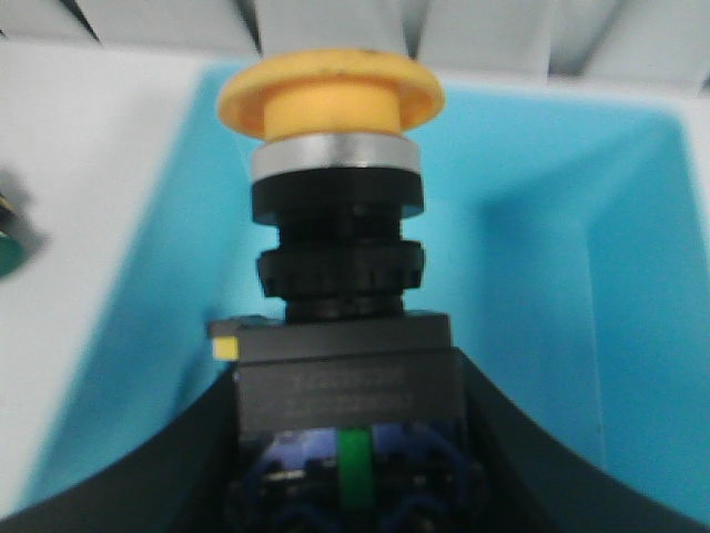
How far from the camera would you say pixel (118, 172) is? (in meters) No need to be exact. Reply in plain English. Approximately 0.37 m.
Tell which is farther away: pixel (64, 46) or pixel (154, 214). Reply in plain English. pixel (64, 46)
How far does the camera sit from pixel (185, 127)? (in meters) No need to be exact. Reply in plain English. It's roughly 0.26 m from the lens.
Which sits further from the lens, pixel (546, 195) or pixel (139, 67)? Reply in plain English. Pixel (139, 67) is deeper.
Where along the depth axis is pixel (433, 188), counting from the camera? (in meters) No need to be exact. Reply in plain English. 0.34 m from the camera.
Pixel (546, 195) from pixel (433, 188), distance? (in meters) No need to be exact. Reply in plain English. My estimate is 0.07 m.
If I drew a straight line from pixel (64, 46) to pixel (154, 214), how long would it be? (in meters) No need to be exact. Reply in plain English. My estimate is 0.27 m.
